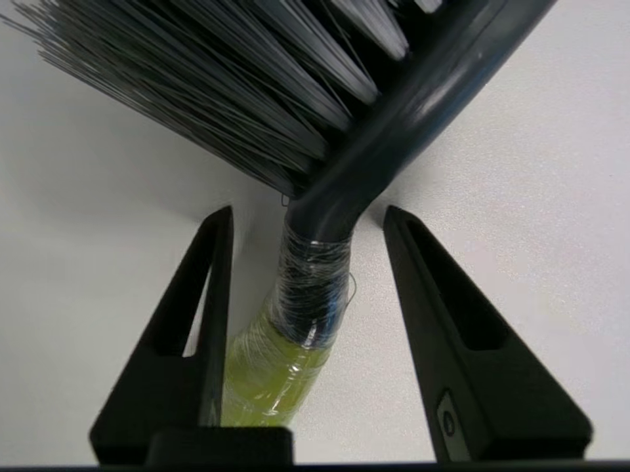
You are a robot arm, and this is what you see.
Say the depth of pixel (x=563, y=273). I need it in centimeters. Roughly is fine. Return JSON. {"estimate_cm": 15}
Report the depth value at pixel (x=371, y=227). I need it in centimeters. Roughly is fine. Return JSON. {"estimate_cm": 13}
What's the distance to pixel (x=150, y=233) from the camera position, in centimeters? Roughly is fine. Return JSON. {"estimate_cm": 13}
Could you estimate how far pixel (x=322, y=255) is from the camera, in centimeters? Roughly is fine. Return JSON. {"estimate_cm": 10}
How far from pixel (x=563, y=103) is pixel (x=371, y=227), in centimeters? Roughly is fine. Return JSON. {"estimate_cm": 6}
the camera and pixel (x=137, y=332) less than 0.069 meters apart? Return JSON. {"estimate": false}
